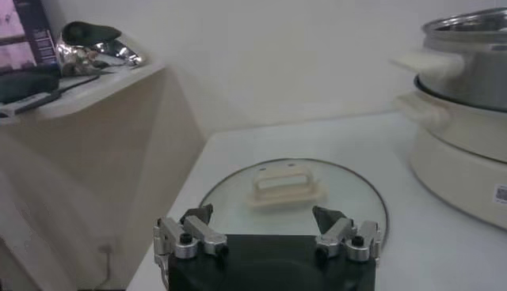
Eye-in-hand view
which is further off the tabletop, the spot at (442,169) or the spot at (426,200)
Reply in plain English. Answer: It's the spot at (442,169).
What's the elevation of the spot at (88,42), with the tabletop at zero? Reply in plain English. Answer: It's 27 centimeters up.
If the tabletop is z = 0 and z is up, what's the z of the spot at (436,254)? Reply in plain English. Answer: It's 0 centimeters up.
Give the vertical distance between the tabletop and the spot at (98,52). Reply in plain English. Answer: Its height is 24 centimeters.
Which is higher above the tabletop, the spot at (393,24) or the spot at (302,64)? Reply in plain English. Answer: It's the spot at (393,24).
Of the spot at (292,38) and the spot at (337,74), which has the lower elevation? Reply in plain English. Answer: It's the spot at (337,74).
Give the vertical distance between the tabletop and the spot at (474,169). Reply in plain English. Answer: It's 7 centimeters up.
